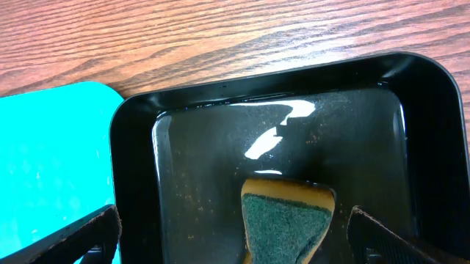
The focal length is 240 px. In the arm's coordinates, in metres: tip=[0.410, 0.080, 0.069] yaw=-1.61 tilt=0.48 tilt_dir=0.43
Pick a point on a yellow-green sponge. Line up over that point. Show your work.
Yellow-green sponge: at (286, 219)
Where the gripper would land: (252, 188)
Gap right in the image ≈ 0.021 m
Gap up in the image ≈ -0.015 m
Image right, in the arm's axes = (cos(yaw), sin(yaw)) = (cos(-1.61), sin(-1.61)) = (-0.039, -0.999)
Image up, in the arm's axes = (-sin(yaw), cos(yaw)) = (0.999, -0.039)
Move = gap right × image right + gap up × image up = 0.021 × (-0.039, -0.999) + (-0.015) × (0.999, -0.039) = (-0.016, -0.020) m
Target = tip + move = (0.410, 0.080) + (-0.016, -0.020) = (0.394, 0.060) m
Length of the move = √((-0.016)² + (-0.020)²) = 0.026 m
Lined up before moving (within 0.02 m)? 0.026 ≥ 0.02, so no
